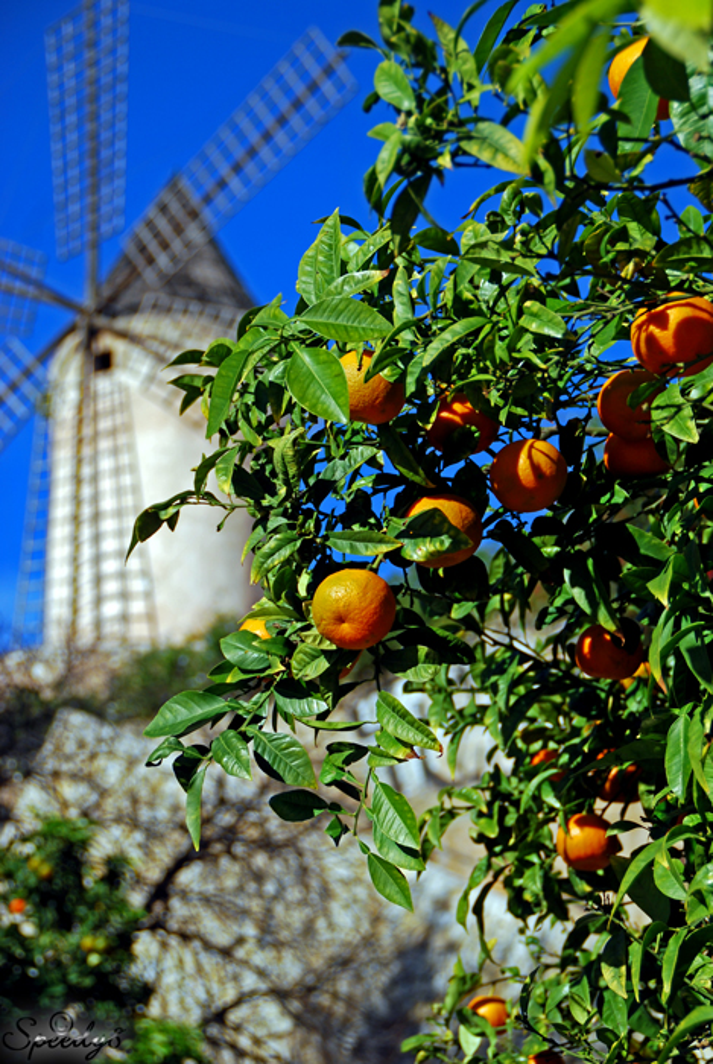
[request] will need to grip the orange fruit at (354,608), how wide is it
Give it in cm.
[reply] About 7.8 cm, judging by the image.
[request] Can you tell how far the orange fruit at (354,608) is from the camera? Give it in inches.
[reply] Its depth is about 46.7 in.
